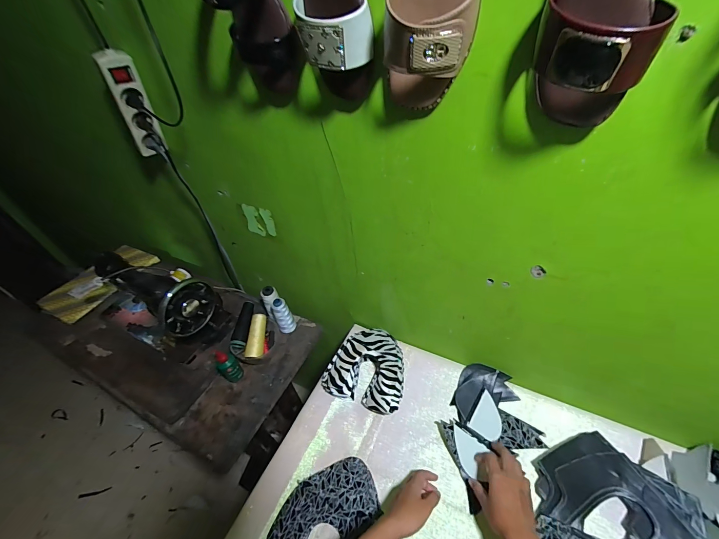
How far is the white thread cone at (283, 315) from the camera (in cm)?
82.7
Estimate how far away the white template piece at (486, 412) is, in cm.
63.6
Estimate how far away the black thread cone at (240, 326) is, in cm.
78.9
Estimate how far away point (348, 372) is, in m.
0.688
